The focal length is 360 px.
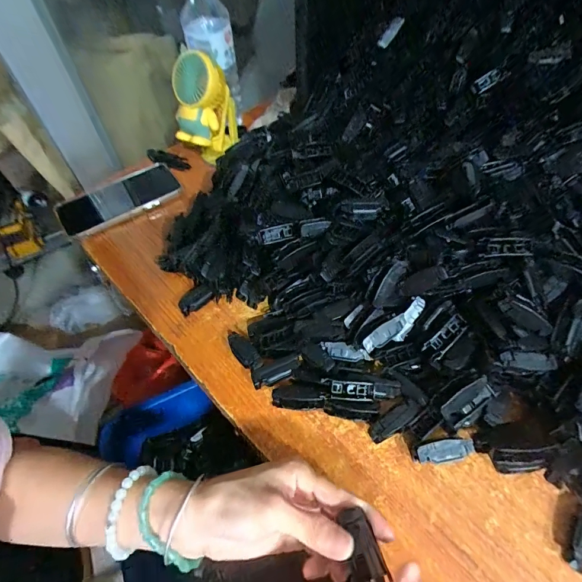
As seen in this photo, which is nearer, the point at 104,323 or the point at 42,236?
the point at 104,323

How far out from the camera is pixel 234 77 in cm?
59.3

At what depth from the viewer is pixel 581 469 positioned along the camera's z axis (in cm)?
27.4

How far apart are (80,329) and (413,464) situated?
3.482 feet

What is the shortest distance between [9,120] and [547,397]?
0.85m

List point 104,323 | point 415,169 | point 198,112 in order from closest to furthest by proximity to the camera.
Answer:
1. point 415,169
2. point 198,112
3. point 104,323

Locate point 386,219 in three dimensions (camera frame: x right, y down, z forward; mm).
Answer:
(97, -73, 365)

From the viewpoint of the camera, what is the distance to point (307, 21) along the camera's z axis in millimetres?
425

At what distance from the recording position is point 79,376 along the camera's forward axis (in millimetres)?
851

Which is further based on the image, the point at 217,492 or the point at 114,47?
the point at 114,47

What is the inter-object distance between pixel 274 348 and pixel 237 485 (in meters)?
0.14

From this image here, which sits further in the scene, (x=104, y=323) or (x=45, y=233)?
(x=45, y=233)

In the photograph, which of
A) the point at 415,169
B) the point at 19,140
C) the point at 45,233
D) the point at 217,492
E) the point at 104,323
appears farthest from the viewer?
the point at 45,233

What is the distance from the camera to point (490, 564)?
0.862ft

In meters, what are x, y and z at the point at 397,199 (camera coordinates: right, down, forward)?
(0.114, -0.097, 0.379)

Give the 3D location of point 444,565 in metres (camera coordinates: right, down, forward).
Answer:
(0.113, 0.203, 0.263)

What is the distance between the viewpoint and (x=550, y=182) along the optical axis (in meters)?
0.37

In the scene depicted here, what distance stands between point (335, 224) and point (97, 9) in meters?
0.80

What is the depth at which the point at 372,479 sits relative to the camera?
0.30 metres

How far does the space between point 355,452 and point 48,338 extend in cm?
111.1

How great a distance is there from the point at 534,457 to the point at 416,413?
91mm

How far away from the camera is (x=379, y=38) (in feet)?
1.72

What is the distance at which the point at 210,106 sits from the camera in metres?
0.48
